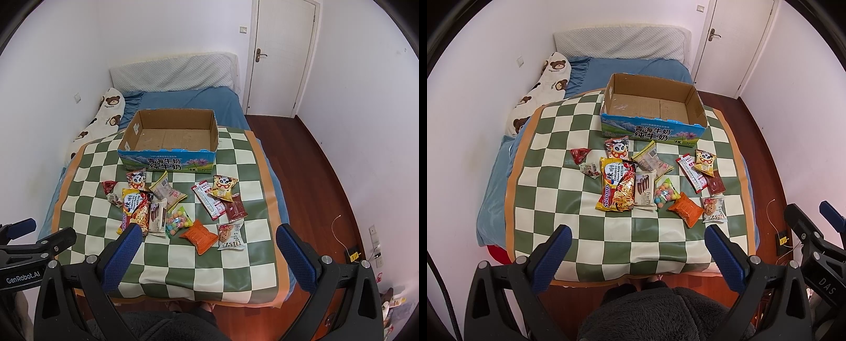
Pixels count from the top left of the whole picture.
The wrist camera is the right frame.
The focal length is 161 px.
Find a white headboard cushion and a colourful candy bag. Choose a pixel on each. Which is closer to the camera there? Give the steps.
White headboard cushion: pixel (620, 43), depth: about 126.9 cm
Colourful candy bag: pixel (663, 194), depth: about 44.8 cm
Comparison: 44.8 < 126.9
Closer to the camera: colourful candy bag
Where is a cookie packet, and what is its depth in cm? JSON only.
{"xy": [712, 209], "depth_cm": 44.0}
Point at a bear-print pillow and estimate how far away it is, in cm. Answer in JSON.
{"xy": [542, 89], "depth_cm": 103.0}
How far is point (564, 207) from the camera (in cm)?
40.9
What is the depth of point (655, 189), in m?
0.451
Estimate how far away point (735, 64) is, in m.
1.425
